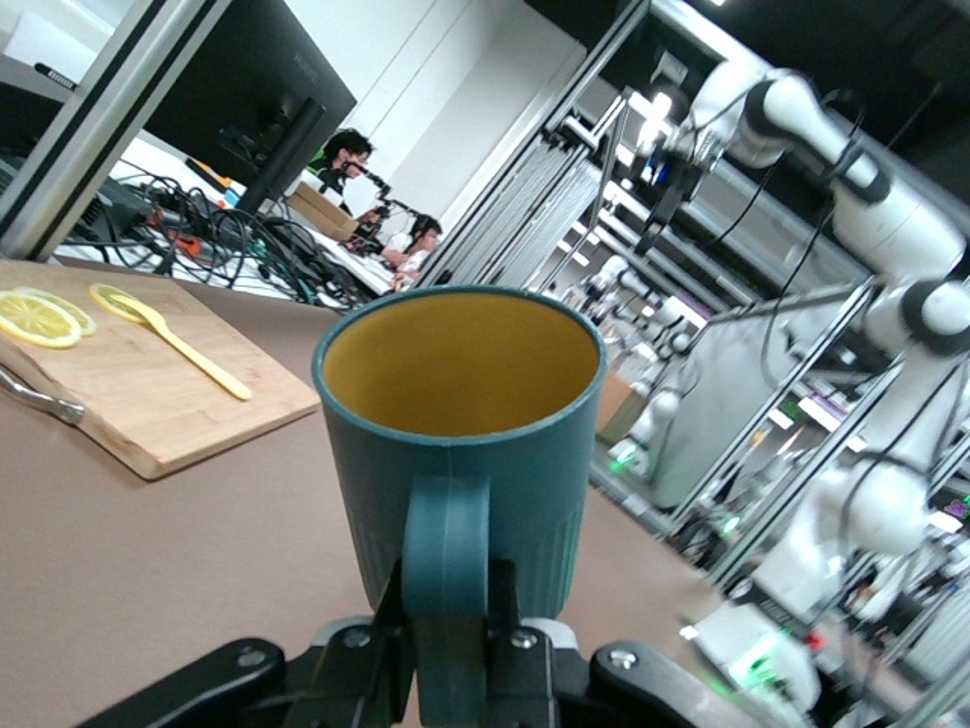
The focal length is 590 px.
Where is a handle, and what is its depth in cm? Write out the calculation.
Position in the image: (446, 530)
Opposite edges: (403, 602), (487, 602)
Apparent span = 487 − 403 = 84 px
Actual span ≈ 1.6 cm
Depth = focal length × actual span / apparent span = 590 × 1.6 / 84 = 11.2 cm
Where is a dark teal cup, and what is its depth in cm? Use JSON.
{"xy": [459, 393], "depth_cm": 19.2}
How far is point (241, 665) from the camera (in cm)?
10.6
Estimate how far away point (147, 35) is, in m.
0.479
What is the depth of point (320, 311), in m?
1.178
